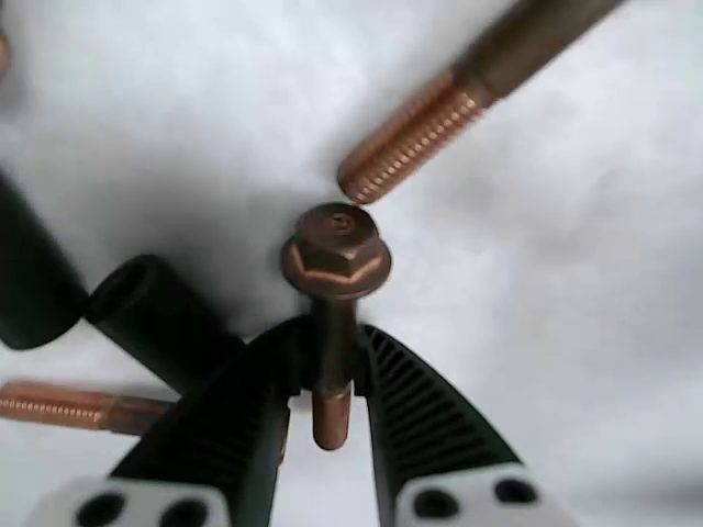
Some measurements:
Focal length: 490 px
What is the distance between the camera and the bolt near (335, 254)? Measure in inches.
Somewhere near 3.5 in.

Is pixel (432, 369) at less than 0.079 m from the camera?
nope

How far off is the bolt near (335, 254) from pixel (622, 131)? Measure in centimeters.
Around 5.6 cm, point to point.

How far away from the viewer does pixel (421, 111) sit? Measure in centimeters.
Estimated at 8.1 cm.

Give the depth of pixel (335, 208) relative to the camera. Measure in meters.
0.095 m from the camera.

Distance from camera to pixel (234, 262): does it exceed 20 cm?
nope

